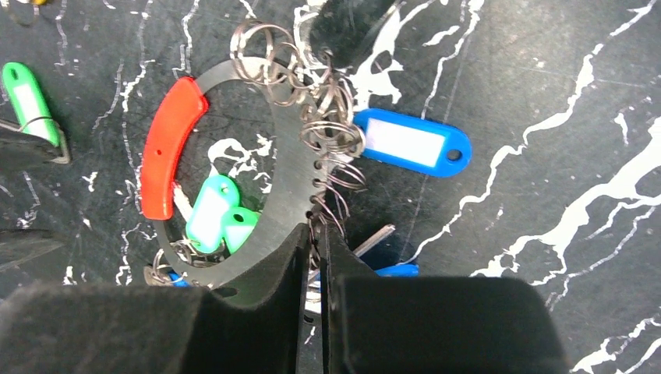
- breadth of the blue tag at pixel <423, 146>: 2.0 cm
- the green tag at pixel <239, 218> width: 1.6 cm
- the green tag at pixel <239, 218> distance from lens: 17.3 cm
